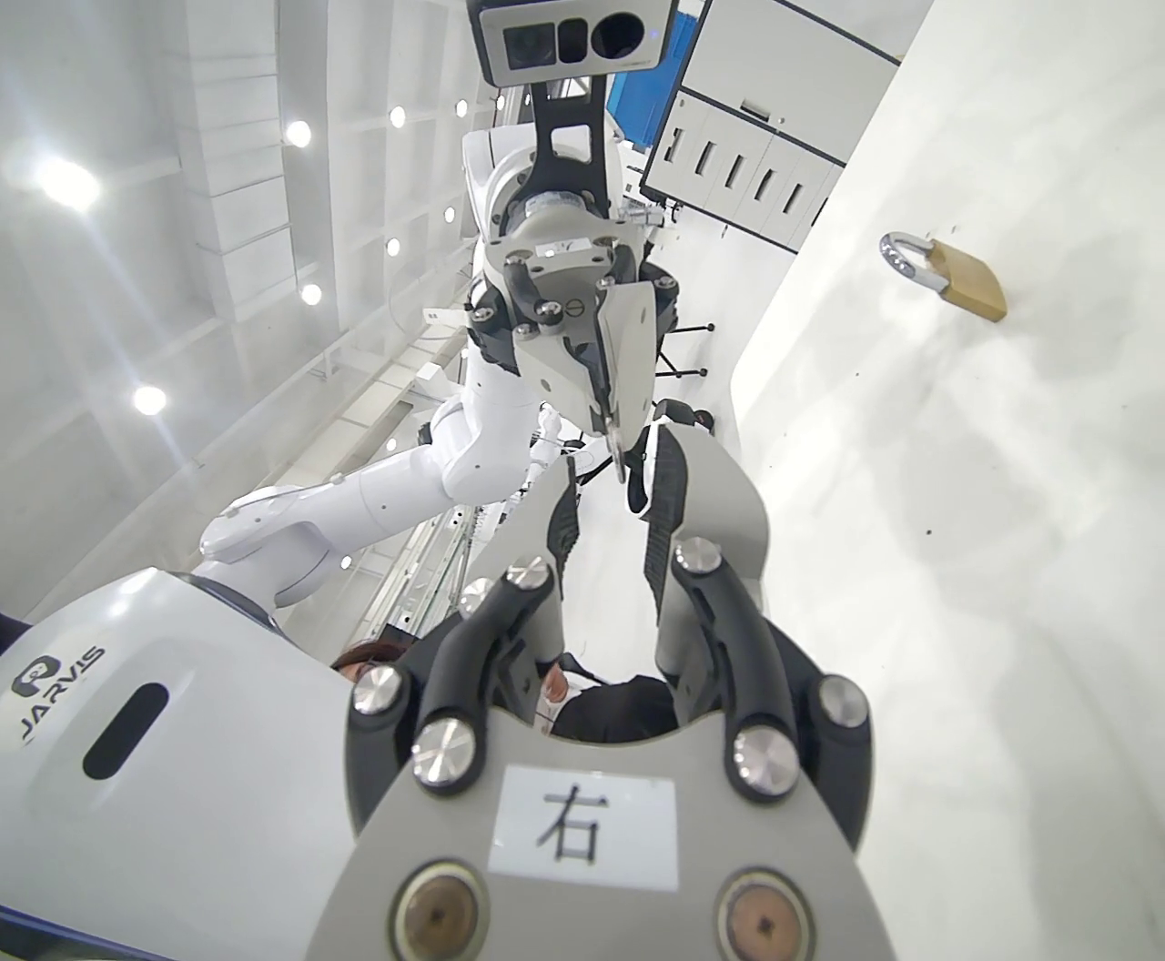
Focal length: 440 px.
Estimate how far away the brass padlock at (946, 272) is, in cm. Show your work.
True size ≈ 6.6 cm
Edges: (880, 239), (1005, 302)
Apparent size = √((1005 - 880)² + (302 - 239)²) = 140 px
Distance from the camera = focal length × true size / apparent size = 440 × 6.6 / 140 = 20.7 cm
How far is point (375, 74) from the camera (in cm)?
393.0
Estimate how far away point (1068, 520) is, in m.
0.15
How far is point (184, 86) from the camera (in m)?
2.50
